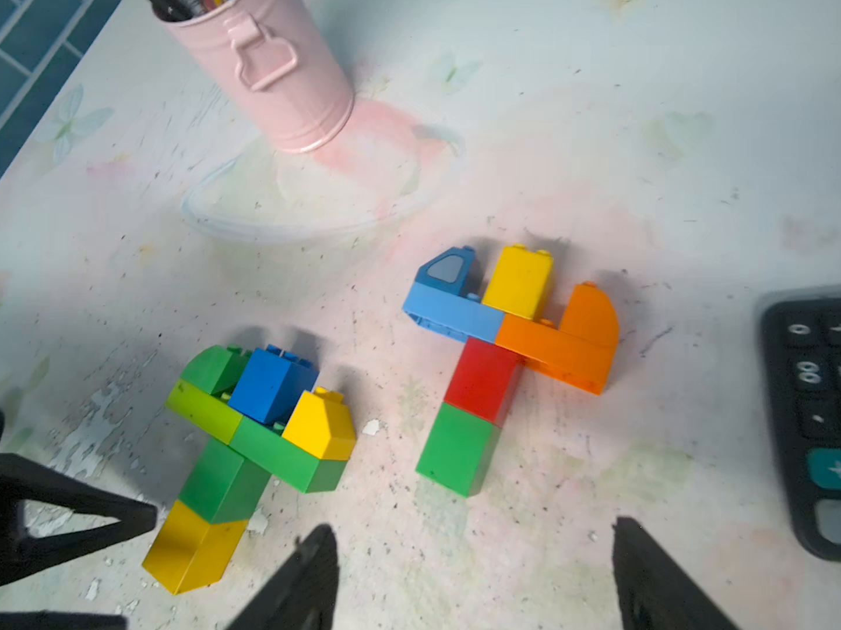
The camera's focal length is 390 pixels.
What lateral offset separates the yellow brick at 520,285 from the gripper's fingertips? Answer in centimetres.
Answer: 3.2 cm to the right.
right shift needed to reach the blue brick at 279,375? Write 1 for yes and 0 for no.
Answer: 0
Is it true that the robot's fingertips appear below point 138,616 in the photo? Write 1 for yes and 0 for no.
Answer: 0.
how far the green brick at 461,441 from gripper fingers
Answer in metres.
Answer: 0.124 m.
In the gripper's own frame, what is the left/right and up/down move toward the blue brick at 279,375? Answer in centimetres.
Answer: 12.4 cm to the left; 6.1 cm down.
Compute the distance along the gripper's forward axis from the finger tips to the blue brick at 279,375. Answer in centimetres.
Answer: 15.0 cm.
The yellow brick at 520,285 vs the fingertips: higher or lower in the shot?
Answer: Higher.
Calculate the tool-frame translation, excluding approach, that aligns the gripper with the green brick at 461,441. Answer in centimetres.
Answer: 0.3 cm to the left; 6.8 cm down.
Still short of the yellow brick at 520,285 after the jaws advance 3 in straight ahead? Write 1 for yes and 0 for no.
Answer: 1
